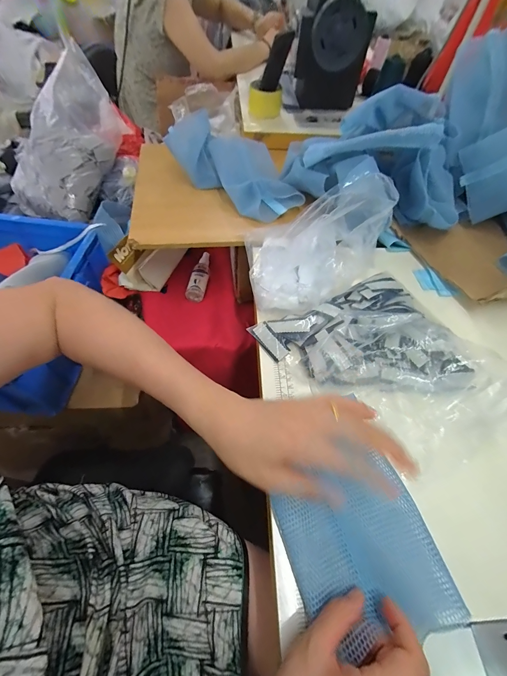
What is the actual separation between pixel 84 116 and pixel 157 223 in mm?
404

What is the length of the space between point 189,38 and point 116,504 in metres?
1.275

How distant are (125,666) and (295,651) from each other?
0.770ft

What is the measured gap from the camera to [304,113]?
2.606ft

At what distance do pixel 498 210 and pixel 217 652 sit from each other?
759 millimetres

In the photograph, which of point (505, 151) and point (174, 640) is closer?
point (174, 640)

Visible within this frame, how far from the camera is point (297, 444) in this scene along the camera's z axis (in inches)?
9.16

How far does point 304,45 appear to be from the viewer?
69.8 cm

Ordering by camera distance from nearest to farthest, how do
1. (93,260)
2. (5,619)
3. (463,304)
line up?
(5,619)
(463,304)
(93,260)

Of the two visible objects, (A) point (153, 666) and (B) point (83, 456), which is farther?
(B) point (83, 456)

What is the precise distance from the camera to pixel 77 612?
32.2 cm

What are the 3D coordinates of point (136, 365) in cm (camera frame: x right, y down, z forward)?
(-11.7, 2.8, 29.5)

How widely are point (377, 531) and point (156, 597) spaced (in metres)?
0.289

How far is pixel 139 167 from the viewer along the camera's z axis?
679 millimetres

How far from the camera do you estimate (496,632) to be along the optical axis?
0.263 meters

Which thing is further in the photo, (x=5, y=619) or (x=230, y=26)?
(x=230, y=26)

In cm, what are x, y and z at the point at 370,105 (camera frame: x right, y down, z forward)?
(21.1, -41.9, 53.1)

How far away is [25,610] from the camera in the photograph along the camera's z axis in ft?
0.716

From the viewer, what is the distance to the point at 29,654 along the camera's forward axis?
210mm

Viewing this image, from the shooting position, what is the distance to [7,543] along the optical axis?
0.225m

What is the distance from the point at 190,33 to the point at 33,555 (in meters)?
1.313

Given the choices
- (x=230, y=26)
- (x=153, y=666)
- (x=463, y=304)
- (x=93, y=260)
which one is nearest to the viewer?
(x=153, y=666)

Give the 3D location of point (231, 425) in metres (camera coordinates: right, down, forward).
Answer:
(-0.018, 0.074, 0.248)
